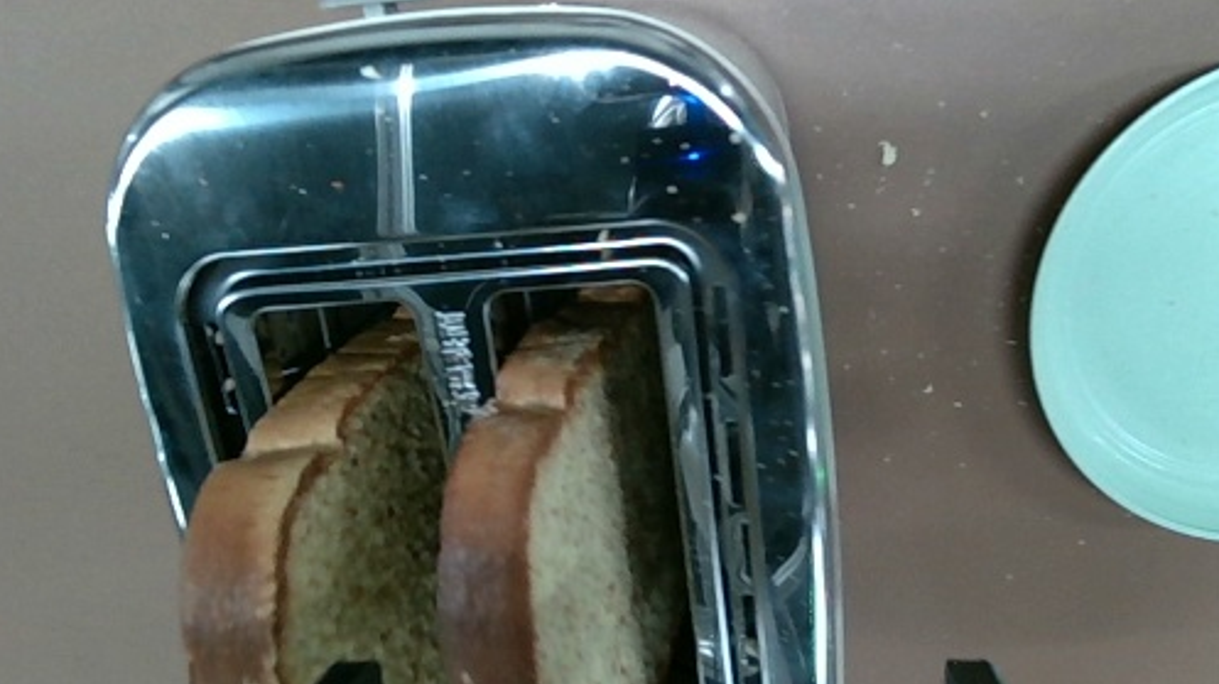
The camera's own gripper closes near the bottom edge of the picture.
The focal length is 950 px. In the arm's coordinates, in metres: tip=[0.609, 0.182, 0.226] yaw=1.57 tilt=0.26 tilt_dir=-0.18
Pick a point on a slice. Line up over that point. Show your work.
Slice: at (562, 562)
Spot straight below the gripper: (691, 517)
Gap right in the image ≈ -0.023 m
Gap up in the image ≈ 0.006 m, ignoring height (the point only appears below the landing spot because of the viewpoint)
Image right, in the arm's axes = (cos(yaw), sin(yaw)) = (cos(1.57), sin(1.57)) = (0.001, 1.000)
Image up, in the arm's axes = (-sin(yaw), cos(yaw)) = (-1.000, 0.001)
Move = gap right * image right + gap up * image up = -0.023 * (0.001, 1.000) + 0.006 * (-1.000, 0.001) = (-0.006, -0.023) m
New position = tip + move = (0.609, 0.182) + (-0.006, -0.023) = (0.603, 0.159) m
Length of the move = sqrt((-0.006)^2 + (-0.023)^2) = 0.024 m
Already lined up (within 0.02 m)? 0.024 >= 0.02, so no
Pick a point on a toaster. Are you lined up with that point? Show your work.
Toaster: at (454, 170)
Spot straight below the gripper: (691, 517)
Gap right in the image ≈ -0.044 m
Gap up in the image ≈ 0.080 m
Image right, in the arm's axes = (cos(yaw), sin(yaw)) = (cos(1.57), sin(1.57)) = (0.001, 1.000)
Image up, in the arm's axes = (-sin(yaw), cos(yaw)) = (-1.000, 0.001)
Move = gap right * image right + gap up * image up = -0.044 * (0.001, 1.000) + 0.080 * (-1.000, 0.001) = (-0.080, -0.044) m
New position = tip + move = (0.609, 0.182) + (-0.080, -0.044) = (0.529, 0.138) m
Length of the move = sqrt((-0.080)^2 + (-0.044)^2) = 0.091 m
Lined up (within 0.02 m)? 0.091 >= 0.02, so no
